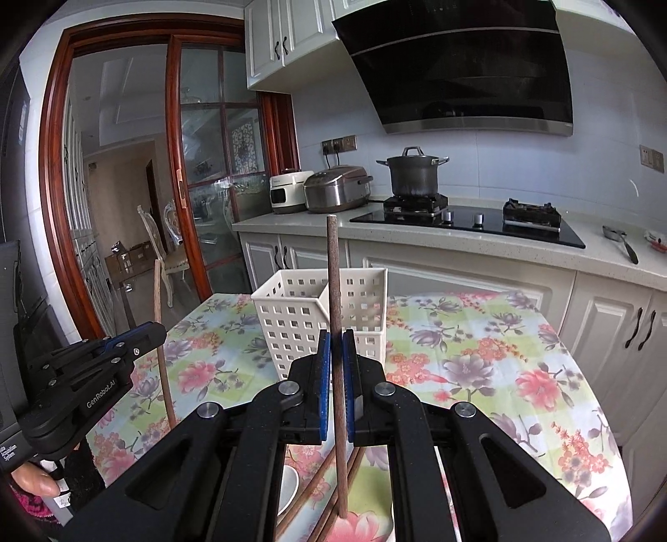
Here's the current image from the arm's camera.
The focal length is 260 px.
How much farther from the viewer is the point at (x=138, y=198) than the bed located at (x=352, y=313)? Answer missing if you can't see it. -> missing
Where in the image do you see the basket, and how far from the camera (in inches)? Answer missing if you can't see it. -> (x=321, y=317), 11 in
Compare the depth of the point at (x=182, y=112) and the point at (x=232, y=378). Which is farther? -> The point at (x=182, y=112).
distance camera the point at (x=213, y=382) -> ~14 in.
